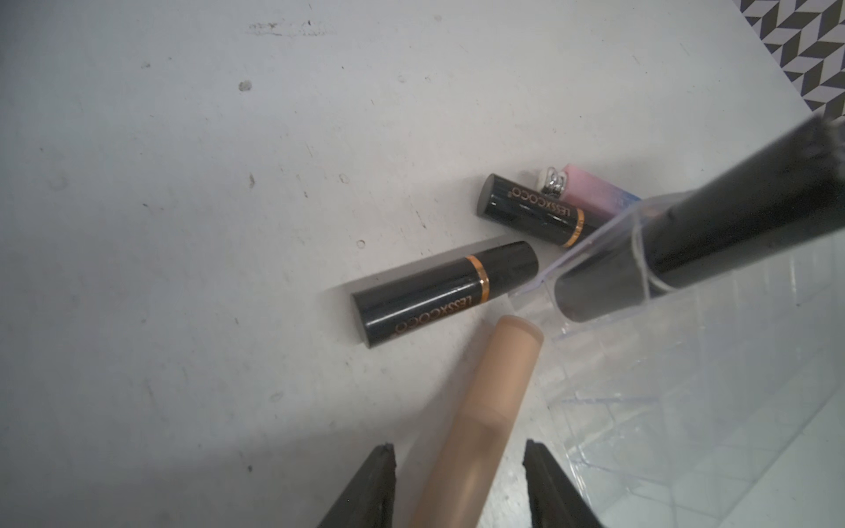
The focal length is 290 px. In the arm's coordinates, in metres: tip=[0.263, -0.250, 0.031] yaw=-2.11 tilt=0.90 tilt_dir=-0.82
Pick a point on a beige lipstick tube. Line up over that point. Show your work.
Beige lipstick tube: at (459, 482)
Going straight down, the gripper lands at: (432, 445)
Error right in the picture ≈ 0.006 m
Error up in the picture ≈ -0.009 m
Picture right, in the arm's axes = (cos(yaw), sin(yaw)) = (cos(-2.11), sin(-2.11)) = (-0.513, -0.858)
Picture up, in the arm's axes = (-sin(yaw), cos(yaw)) = (0.858, -0.513)
Move = error right · picture right + error up · picture up = 0.006 · (-0.513, -0.858) + (-0.009) · (0.858, -0.513) = (-0.011, -0.001) m
Target = tip + move = (0.263, -0.250) + (-0.011, -0.001) = (0.252, -0.251) m
Length of the move = √((-0.011)² + (-0.001)²) = 0.011 m
Lined up before moving (within 0.02 m)? 0.011 < 0.02, so yes
